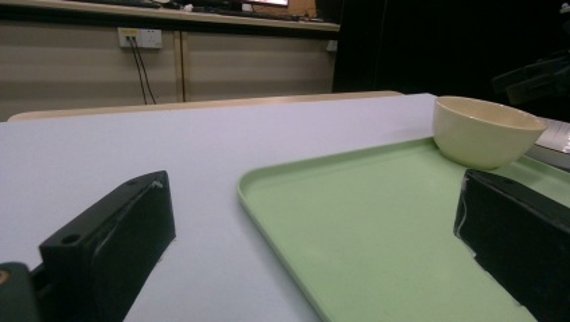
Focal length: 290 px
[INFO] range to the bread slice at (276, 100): bread slice not found
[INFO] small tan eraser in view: no
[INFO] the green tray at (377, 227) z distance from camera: 240 mm
